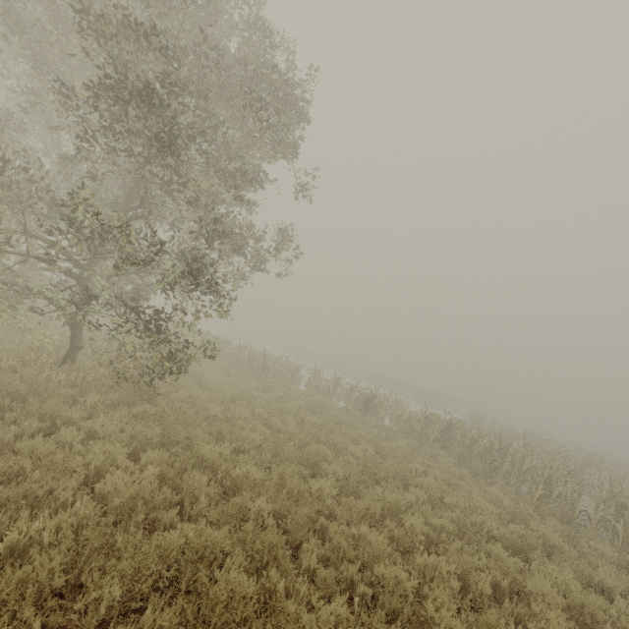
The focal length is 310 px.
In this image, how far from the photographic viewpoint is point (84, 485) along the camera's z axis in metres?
4.98

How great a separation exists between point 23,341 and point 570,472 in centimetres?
2070

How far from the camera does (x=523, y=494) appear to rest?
1137 cm

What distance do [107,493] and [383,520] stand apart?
17.2 feet

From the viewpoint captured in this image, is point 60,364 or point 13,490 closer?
point 13,490

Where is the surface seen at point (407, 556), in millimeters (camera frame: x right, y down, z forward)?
(1711, 4462, 5793)

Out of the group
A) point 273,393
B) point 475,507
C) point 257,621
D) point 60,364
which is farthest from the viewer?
point 273,393

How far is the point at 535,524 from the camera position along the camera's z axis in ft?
26.2

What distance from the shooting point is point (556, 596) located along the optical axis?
534 cm

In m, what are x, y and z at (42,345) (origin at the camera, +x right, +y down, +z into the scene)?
(-8.40, 0.96, 9.72)

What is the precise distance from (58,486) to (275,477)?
3.25m

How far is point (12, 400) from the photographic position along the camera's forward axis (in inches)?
263

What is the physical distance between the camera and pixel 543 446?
2127 cm

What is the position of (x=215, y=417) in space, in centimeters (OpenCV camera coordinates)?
(-285, 296, 907)

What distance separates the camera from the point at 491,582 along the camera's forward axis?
5.57 meters

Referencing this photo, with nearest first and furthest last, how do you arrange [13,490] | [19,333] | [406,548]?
[13,490] → [406,548] → [19,333]

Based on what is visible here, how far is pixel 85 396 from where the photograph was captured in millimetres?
7988

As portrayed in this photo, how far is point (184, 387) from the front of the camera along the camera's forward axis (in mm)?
10789

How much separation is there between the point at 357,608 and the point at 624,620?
5.13 metres

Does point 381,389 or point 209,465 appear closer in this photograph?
point 209,465

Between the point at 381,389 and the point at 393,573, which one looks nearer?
the point at 393,573

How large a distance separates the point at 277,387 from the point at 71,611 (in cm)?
1334
